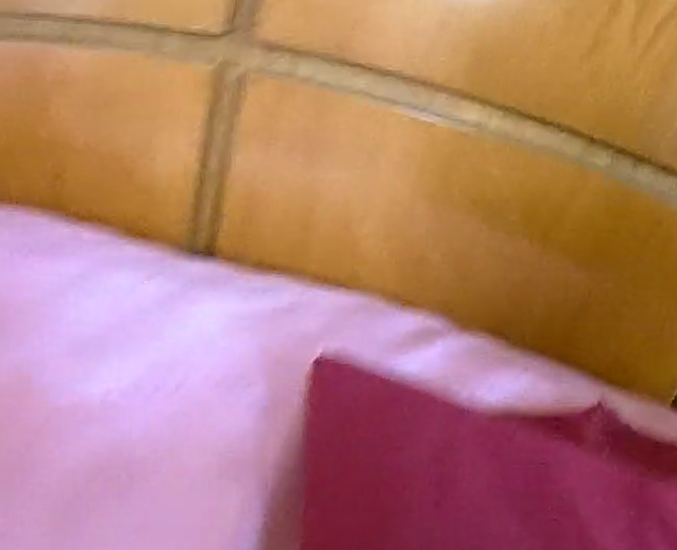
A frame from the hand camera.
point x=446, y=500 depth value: 227mm.
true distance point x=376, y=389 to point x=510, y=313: 191mm.
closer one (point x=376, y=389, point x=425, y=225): Point x=376, y=389.
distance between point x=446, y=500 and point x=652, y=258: 256mm.
